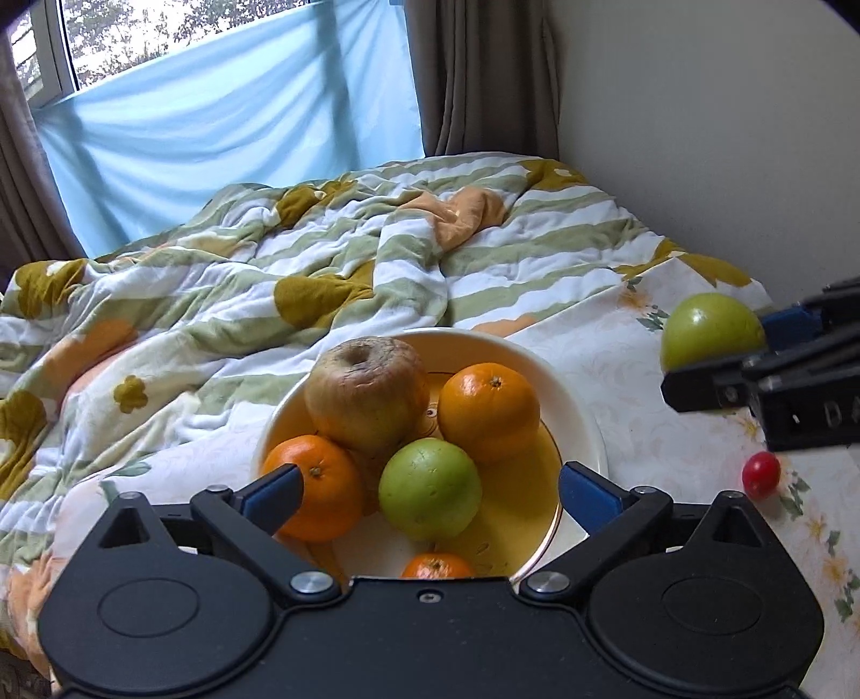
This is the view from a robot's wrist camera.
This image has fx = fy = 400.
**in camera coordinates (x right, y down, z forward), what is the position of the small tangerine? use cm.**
[0.3, 8.5, 16.4]

